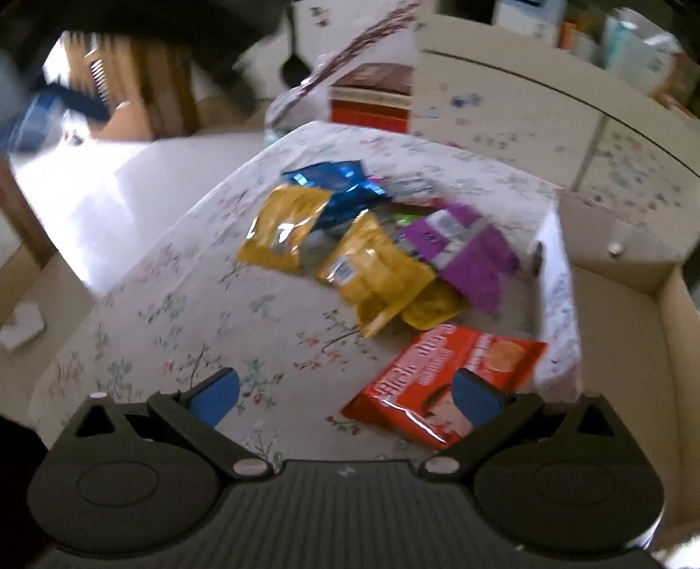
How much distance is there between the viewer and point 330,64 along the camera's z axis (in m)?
0.741

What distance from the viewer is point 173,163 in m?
0.951

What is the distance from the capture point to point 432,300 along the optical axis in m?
0.280

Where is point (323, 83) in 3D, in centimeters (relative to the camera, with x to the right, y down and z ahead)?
(-6.5, -60.8, 79.3)

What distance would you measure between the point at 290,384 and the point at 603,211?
358 mm

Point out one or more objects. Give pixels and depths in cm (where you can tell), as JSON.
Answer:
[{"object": "purple packet", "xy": [464, 245], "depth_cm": 27.2}, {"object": "red packet", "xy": [442, 385]}]

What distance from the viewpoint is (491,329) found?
0.271 m

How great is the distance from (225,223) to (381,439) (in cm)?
28.2

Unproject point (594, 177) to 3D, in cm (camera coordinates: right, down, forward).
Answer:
(38.1, -18.1, 36.9)

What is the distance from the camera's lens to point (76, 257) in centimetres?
73.3

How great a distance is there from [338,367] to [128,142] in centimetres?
152.3

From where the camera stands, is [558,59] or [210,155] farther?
[210,155]

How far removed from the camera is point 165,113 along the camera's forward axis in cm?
108.5

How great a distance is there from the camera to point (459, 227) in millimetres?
278

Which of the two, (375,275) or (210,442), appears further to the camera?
(375,275)

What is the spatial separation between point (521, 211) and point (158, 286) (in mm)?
435

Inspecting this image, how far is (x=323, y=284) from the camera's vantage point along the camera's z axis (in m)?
0.299

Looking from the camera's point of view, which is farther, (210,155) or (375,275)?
(210,155)
